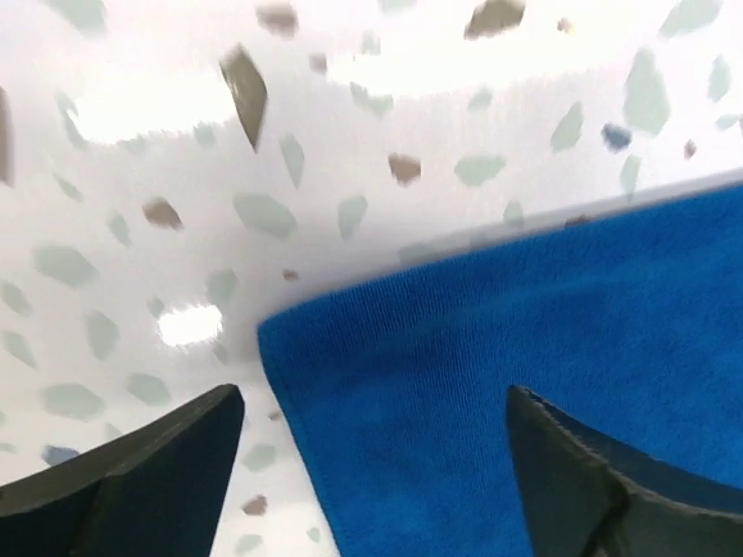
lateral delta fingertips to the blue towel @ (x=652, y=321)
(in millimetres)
Right by 105 mm.
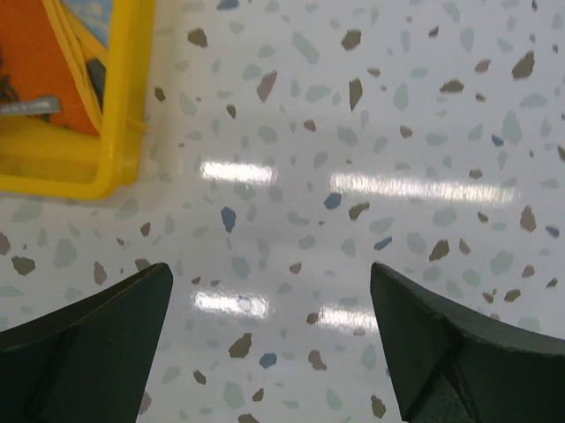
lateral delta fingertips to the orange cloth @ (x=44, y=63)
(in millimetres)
Left by 189 mm.
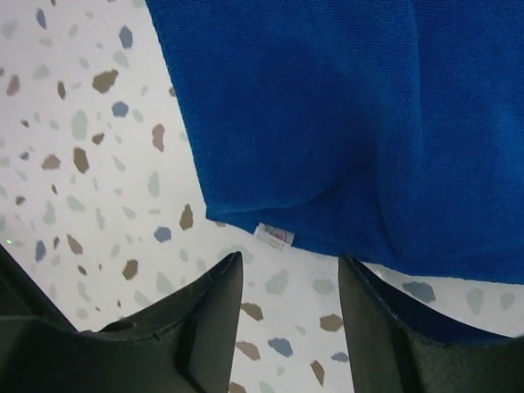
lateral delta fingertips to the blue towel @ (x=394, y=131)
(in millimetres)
Right by 53 mm.
